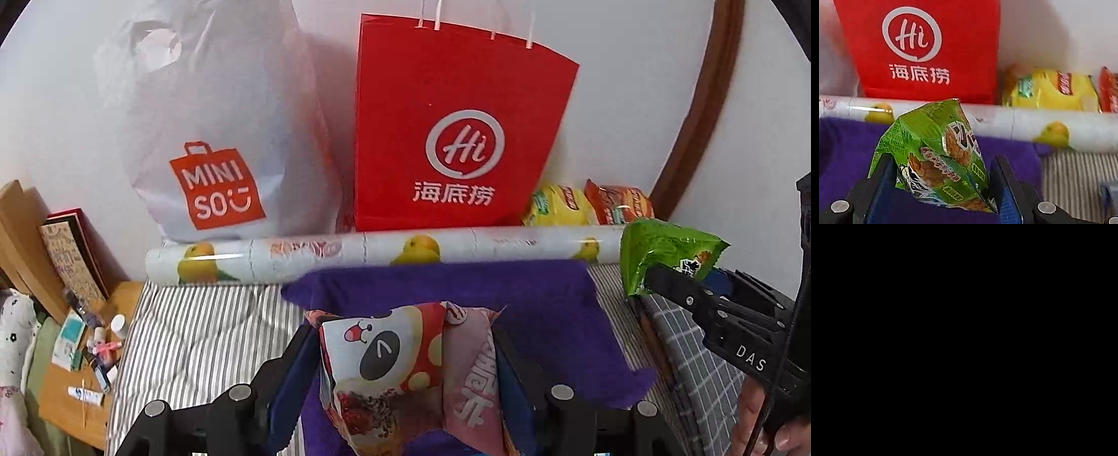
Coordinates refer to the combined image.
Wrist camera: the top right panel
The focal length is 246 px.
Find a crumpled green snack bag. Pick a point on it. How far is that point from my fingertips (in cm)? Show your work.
Where the fingertips would meet: at (946, 164), depth ~ 12.9 cm
Crumpled green snack bag: at (938, 157), depth ~ 9.7 cm
Forward = object depth - fingertip depth = 9.7 - 12.9 = -3.2 cm
Right of the fingertips ~ -0.3 cm
Down from the fingertips ~ -1.2 cm
Total distance = sqrt(forward**2 + right**2 + down**2) = sqrt((-3.2)**2 + (-0.3)**2 + (-1.2)**2) = 3.4 cm
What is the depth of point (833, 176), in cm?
32.7
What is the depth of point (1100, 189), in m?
0.270
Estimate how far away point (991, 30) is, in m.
0.291
